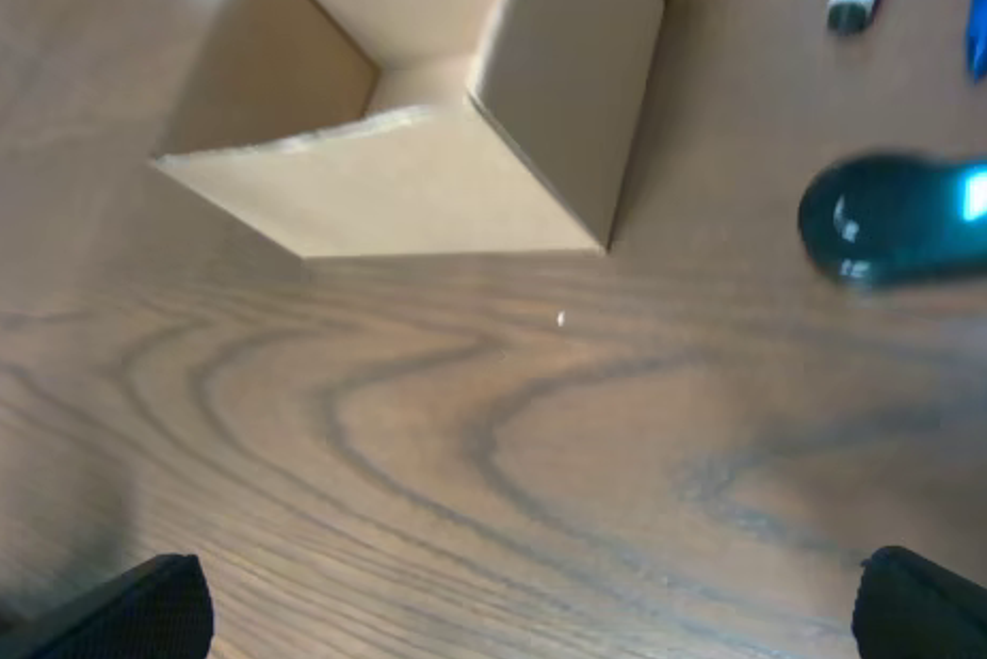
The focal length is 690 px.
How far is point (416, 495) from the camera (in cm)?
29.0
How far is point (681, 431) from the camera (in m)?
0.24
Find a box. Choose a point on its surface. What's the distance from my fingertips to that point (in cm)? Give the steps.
Where the fingertips would meet: pixel (523, 603), depth ~ 9.5 cm
Box: pixel (406, 118), depth ~ 22.2 cm
Ahead = object depth - fingertip depth = 22.2 - 9.5 = 12.7 cm
Right of the fingertips ~ -3.8 cm
Down from the fingertips ~ -10.9 cm
Total distance = sqrt(ahead**2 + right**2 + down**2) = sqrt(12.7**2 + (-3.8)**2 + (-10.9)**2) = 17.2 cm
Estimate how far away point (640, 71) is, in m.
0.31
